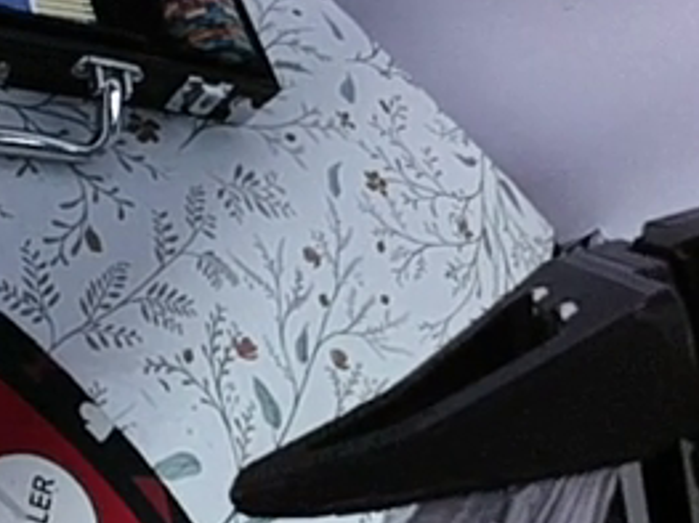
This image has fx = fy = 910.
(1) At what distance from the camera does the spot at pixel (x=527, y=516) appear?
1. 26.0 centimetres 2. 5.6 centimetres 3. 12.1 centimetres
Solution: 3
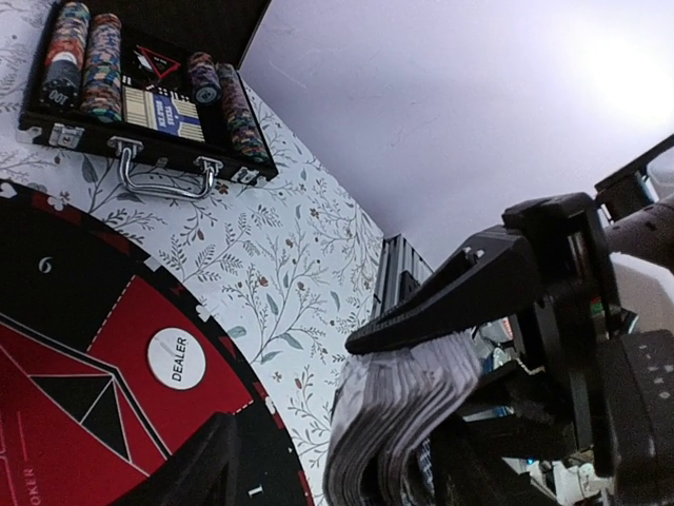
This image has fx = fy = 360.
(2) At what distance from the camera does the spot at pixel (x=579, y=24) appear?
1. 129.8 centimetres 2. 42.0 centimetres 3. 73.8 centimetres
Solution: 2
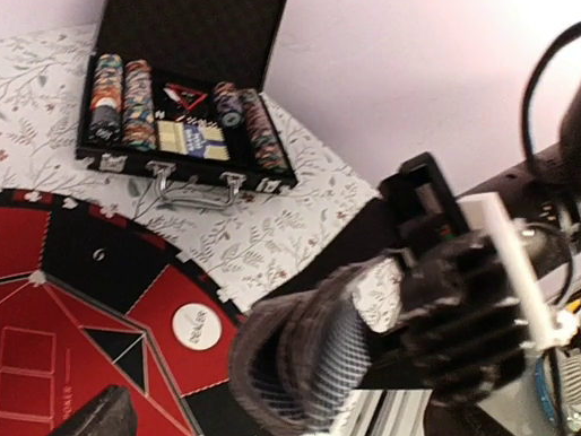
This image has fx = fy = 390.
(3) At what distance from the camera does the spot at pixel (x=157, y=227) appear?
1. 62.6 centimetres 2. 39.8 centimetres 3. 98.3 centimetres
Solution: 2
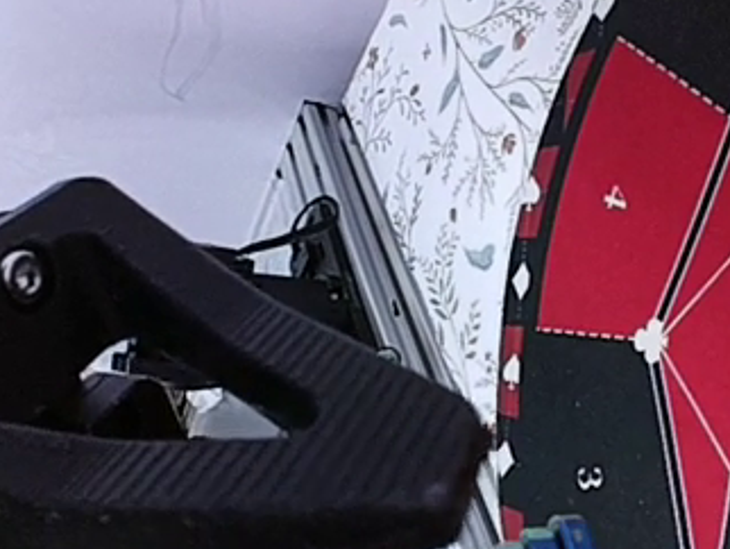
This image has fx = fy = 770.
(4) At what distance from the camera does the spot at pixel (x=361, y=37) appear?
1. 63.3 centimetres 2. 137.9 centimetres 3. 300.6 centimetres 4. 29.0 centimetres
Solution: 1
